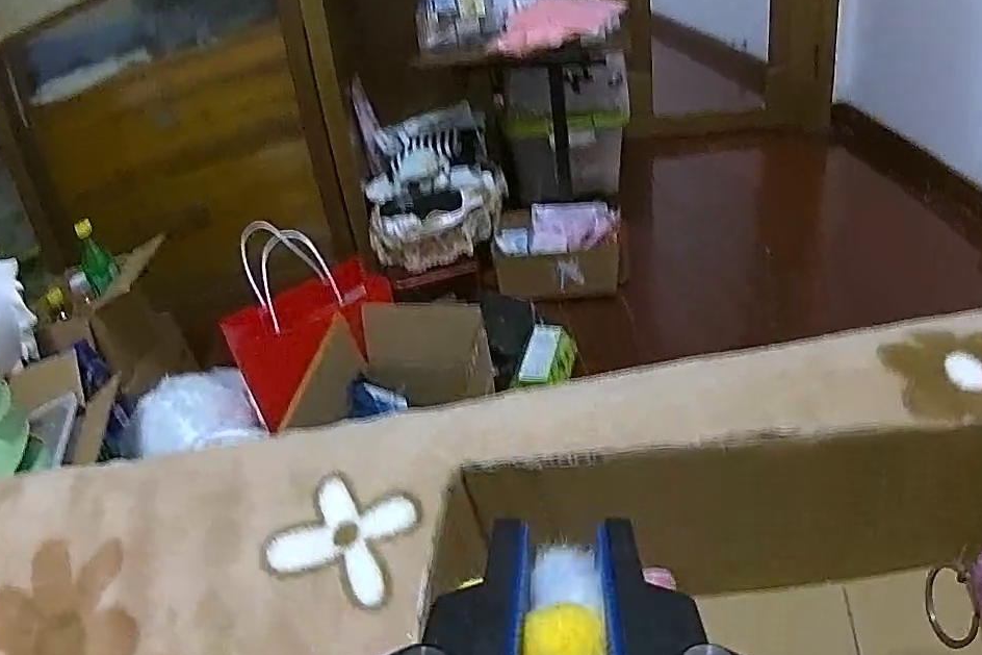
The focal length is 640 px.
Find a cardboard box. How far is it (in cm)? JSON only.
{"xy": [429, 354], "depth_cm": 80.4}
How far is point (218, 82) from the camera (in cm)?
104.4
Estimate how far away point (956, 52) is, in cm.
134.0
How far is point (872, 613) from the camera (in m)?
0.27
